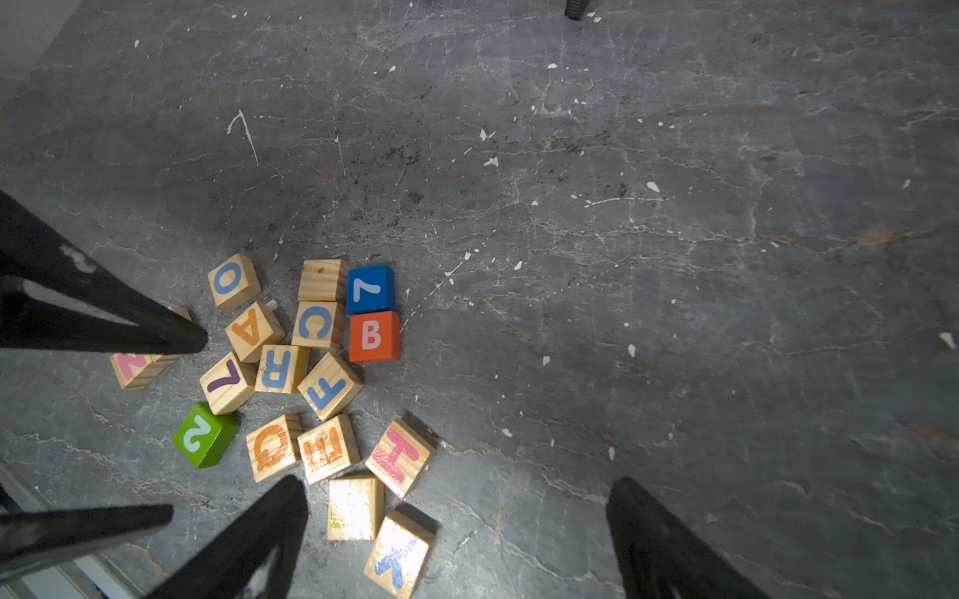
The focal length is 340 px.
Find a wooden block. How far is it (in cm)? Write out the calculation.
Pixel: (271, 446)
Opposite edges: (250, 458), (298, 436)
Size in the image = √((298 − 250)² + (458 − 436)²) = 53 px
Actual size ≈ 3.3 cm
Depth = focal length × actual size ÷ size in the image = 340 × 3.3 ÷ 53 = 21.2 cm
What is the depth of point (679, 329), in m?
0.200
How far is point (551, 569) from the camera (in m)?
0.182
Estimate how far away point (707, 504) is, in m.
0.176
